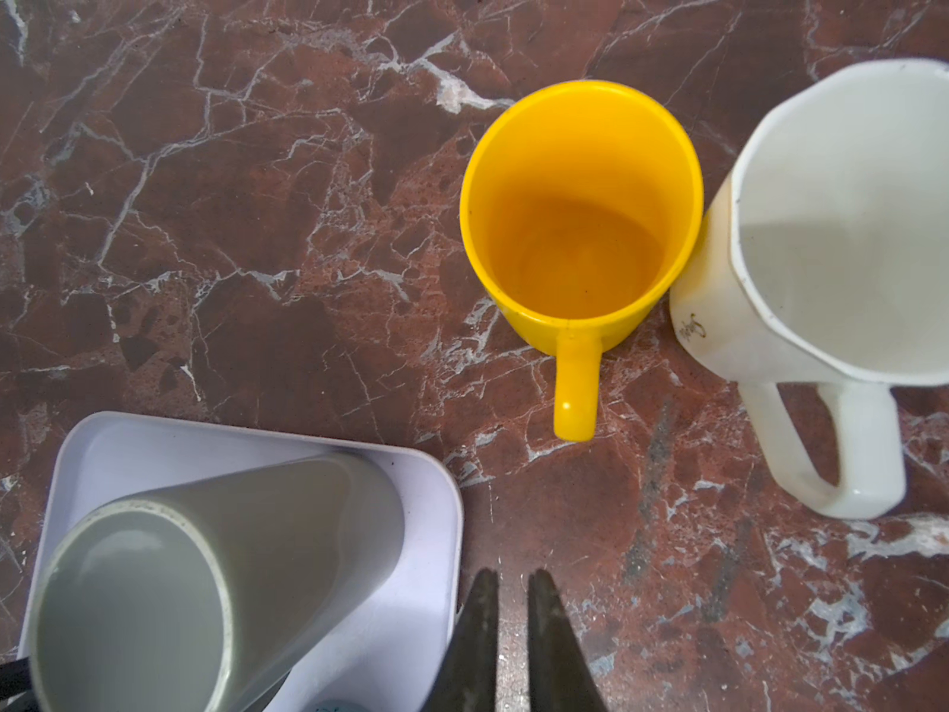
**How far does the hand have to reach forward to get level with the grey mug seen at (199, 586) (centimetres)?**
I'd say 1.8 cm.

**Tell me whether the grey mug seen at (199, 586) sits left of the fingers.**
Yes.

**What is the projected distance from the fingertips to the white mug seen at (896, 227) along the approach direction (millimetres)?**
81 mm along the approach axis.

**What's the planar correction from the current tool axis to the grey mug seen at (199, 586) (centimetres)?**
It's 9.1 cm left and 2.4 cm down.

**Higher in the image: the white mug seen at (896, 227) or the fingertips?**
In the image, the white mug seen at (896, 227) appears higher than the fingertips.

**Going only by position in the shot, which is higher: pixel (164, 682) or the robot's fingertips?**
The robot's fingertips are higher in the shot.

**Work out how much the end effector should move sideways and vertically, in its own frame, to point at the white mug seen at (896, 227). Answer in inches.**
You'd move 5.4 in right and 2.5 in up.

